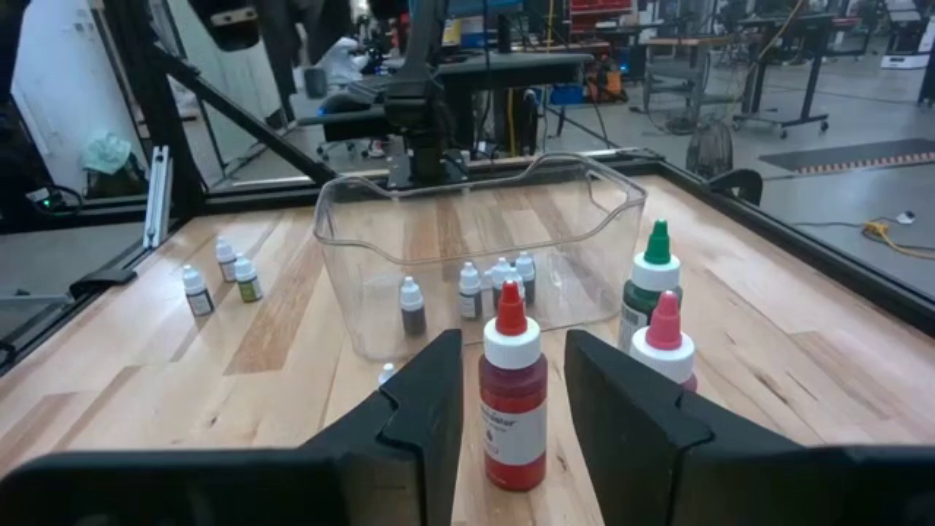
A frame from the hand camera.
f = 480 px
Prompt: Suppose a robot labels objects in order along a horizontal pass, and the white-capped bottle near (193, 279) gets an earlier label than the red bottle near (514, 366). Did it start at the right or left?
[A] left
[B] right
Response: A

Prompt: After rotating the image a quarter turn to the right, would the cap near (411, 292) sit above or below the white-capped bottle near (193, 279)?
[A] below
[B] above
Response: A

